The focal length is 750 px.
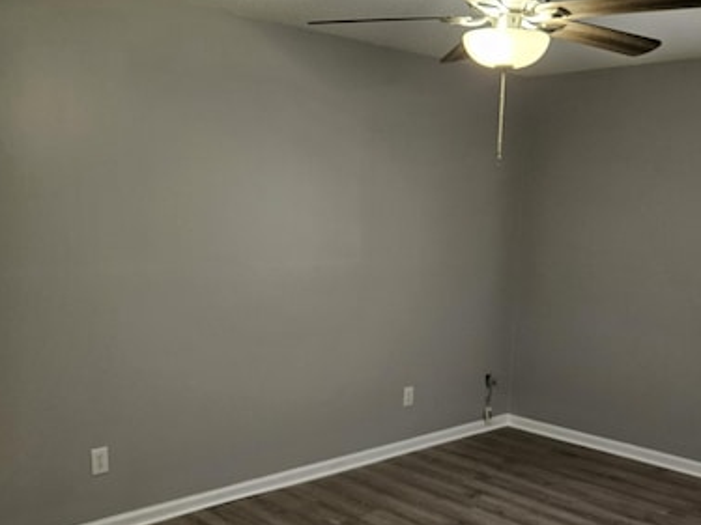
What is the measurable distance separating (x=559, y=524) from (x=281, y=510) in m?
1.39

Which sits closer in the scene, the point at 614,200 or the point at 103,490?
the point at 103,490

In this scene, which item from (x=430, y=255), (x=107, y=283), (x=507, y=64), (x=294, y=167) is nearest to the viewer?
(x=507, y=64)

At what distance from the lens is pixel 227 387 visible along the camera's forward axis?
12.5ft

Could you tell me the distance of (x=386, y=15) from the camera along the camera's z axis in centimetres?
367

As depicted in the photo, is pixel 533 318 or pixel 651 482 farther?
pixel 533 318

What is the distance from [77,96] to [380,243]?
1.83 metres

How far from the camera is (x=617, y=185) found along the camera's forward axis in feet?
15.3

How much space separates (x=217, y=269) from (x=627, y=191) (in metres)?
2.56

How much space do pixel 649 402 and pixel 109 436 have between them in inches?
124

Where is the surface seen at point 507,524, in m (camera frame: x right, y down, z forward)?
(0.77, 1.29, 3.57)

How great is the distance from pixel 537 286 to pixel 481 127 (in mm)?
1131

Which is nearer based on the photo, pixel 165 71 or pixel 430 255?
pixel 165 71

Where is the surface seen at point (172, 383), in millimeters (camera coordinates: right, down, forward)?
(-845, 585, 3628)

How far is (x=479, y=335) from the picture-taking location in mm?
5068

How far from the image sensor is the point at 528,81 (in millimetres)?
5121

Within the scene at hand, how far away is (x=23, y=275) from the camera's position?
316cm

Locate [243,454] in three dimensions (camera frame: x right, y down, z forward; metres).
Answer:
(-0.56, 1.01, 3.91)

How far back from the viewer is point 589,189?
4811 millimetres

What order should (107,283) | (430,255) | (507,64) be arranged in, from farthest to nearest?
(430,255) > (107,283) > (507,64)

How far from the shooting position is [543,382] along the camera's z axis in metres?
5.08

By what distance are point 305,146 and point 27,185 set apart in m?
1.41

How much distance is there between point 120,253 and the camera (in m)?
3.44
